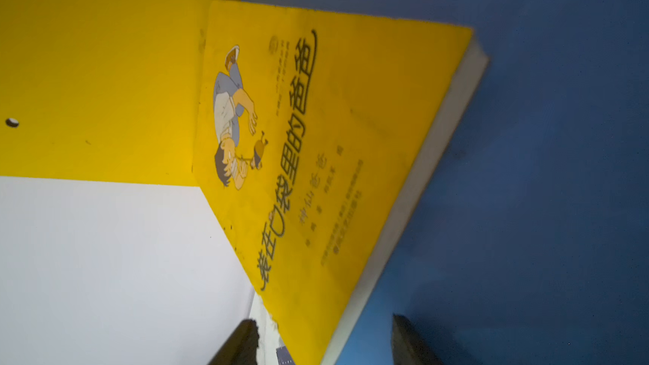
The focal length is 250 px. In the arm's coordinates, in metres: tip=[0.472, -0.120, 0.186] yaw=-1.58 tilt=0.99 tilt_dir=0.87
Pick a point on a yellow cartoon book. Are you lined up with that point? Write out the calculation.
Yellow cartoon book: at (334, 97)
Going straight down, the gripper lands at: (336, 323)
Offset right in the picture ≈ 0.005 m
Offset up in the picture ≈ 0.083 m
Picture right, in the arm's axes = (cos(yaw), sin(yaw)) = (cos(-1.58), sin(-1.58)) = (-0.009, -1.000)
Picture up, in the arm's axes = (-sin(yaw), cos(yaw)) = (1.000, -0.009)
Move = offset right × picture right + offset up × picture up = 0.005 × (-0.009, -1.000) + 0.083 × (1.000, -0.009) = (0.083, -0.006) m
Goal = tip + move = (0.472, -0.120) + (0.083, -0.006) = (0.555, -0.126) m
Distance to move = √(0.083² + (-0.006)²) = 0.083 m
Lined up (within 0.02 m)? 0.083 ≥ 0.02, so no
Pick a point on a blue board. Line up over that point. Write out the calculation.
Blue board: at (535, 276)
Going straight down, the gripper lands at: (336, 323)
Offset right in the picture ≈ 0.060 m
Offset up in the picture ≈ 0.025 m
Picture right, in the arm's axes = (cos(yaw), sin(yaw)) = (cos(-1.58), sin(-1.58)) = (-0.009, -1.000)
Picture up, in the arm's axes = (-sin(yaw), cos(yaw)) = (1.000, -0.009)
Move = offset right × picture right + offset up × picture up = 0.060 × (-0.009, -1.000) + 0.025 × (1.000, -0.009) = (0.024, -0.060) m
Goal = tip + move = (0.472, -0.120) + (0.024, -0.060) = (0.496, -0.180) m
Distance to move = √(0.024² + (-0.060)²) = 0.065 m
Lined up to begin with (within 0.02 m)? 0.065 ≥ 0.02, so no
